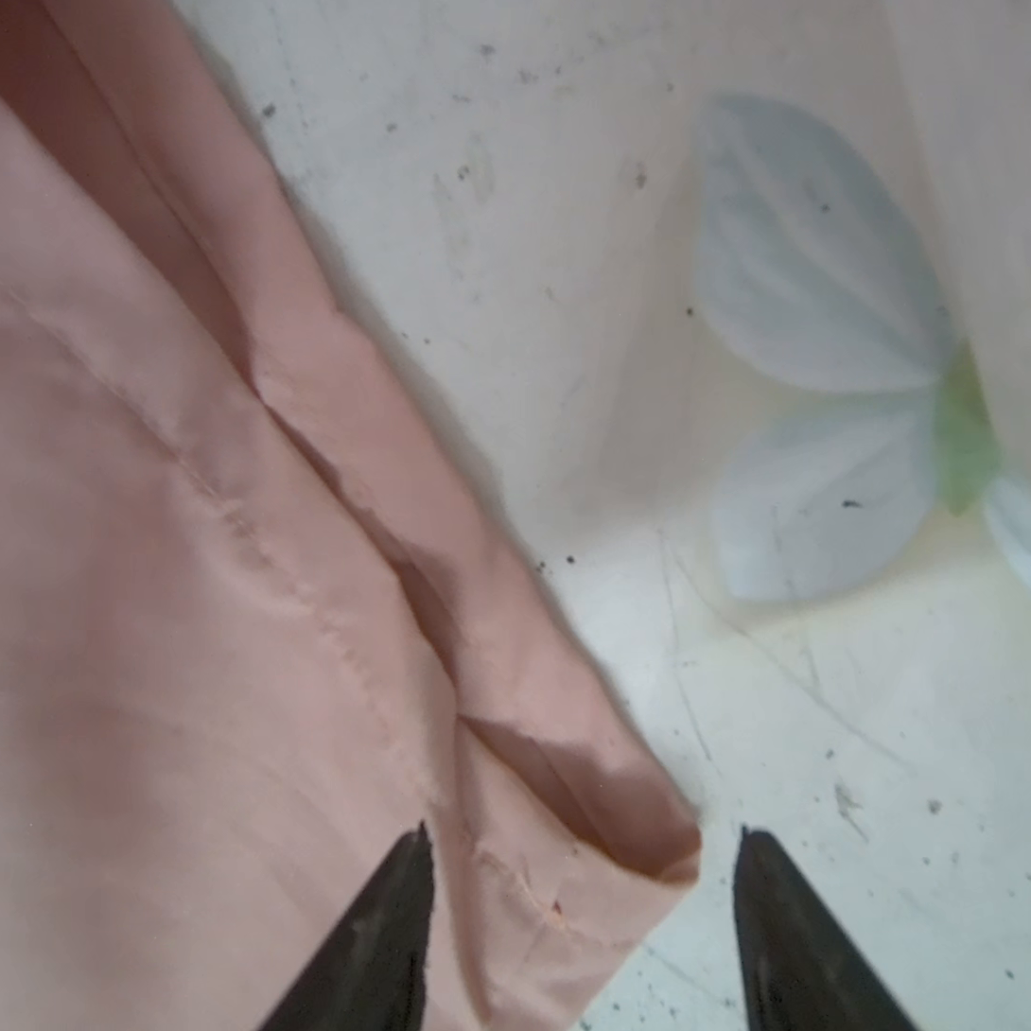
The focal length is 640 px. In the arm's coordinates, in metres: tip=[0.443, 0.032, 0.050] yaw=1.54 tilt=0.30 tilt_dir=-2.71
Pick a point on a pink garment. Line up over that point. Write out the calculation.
Pink garment: pixel (124, 626)
Spot straight below the gripper: (602, 723)
Error right in the image ≈ -0.095 m
Error up in the image ≈ 0.020 m
Image right, in the arm's axes = (cos(yaw), sin(yaw)) = (cos(1.54), sin(1.54)) = (0.031, 1.000)
Image up, in the arm's axes = (-sin(yaw), cos(yaw)) = (-1.000, 0.031)
Move = error right * image right + error up * image up = -0.095 * (0.031, 1.000) + 0.020 * (-1.000, 0.031) = (-0.023, -0.094) m
Goal = tip + move = (0.443, 0.032) + (-0.023, -0.094) = (0.420, -0.062) m
Length of the move = sqrt((-0.023)^2 + (-0.094)^2) = 0.097 m
Already lined up (within 0.02 m)? 0.097 >= 0.02, so no
